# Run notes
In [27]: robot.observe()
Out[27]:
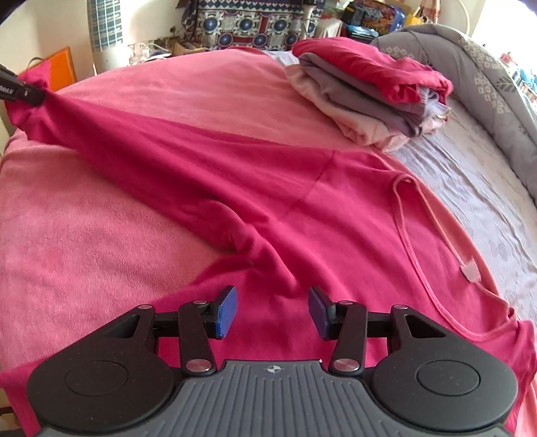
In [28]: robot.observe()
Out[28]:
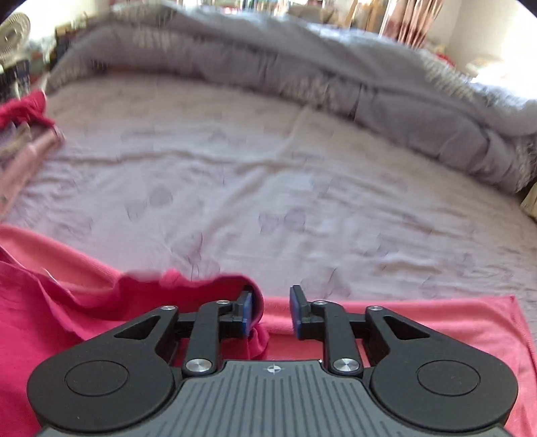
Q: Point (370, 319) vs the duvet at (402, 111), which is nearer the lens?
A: point (370, 319)
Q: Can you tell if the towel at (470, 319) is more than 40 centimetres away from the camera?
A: nope
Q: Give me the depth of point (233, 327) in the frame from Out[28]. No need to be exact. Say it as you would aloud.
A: nine centimetres
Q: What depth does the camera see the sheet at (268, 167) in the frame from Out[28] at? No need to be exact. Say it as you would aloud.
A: thirty-three centimetres
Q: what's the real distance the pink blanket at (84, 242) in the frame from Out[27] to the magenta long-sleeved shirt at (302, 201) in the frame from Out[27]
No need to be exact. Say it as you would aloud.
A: twenty centimetres
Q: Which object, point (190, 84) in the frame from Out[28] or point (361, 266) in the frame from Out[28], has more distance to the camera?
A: point (190, 84) in the frame from Out[28]
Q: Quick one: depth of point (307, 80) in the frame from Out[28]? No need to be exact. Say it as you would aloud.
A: forty-eight centimetres
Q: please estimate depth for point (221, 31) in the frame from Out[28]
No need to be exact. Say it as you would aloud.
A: forty-four centimetres
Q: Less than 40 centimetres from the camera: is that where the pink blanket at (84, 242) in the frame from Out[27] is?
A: yep
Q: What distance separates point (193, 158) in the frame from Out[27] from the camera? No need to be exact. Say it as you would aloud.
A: twenty-three centimetres
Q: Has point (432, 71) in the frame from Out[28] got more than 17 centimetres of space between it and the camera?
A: yep
